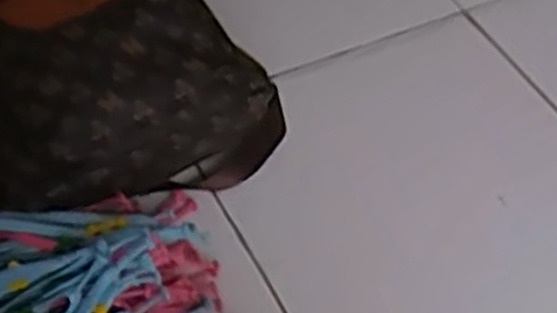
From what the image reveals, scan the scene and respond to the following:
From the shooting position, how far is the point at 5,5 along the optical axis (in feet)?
2.58

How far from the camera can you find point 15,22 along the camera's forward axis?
778 millimetres

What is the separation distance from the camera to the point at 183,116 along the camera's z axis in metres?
0.78

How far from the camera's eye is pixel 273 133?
0.89 m

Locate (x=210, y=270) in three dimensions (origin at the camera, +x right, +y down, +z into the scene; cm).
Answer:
(-6.2, 10.1, 79.1)

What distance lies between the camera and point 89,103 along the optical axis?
0.75 m

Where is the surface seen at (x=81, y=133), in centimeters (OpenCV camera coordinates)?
(-17.4, -2.0, 75.9)

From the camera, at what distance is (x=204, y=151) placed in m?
0.83

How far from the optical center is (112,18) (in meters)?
0.77

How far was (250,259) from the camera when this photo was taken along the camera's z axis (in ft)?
2.78

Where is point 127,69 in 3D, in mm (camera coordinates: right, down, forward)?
(-135, -78, 773)

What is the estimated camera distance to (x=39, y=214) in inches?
29.84
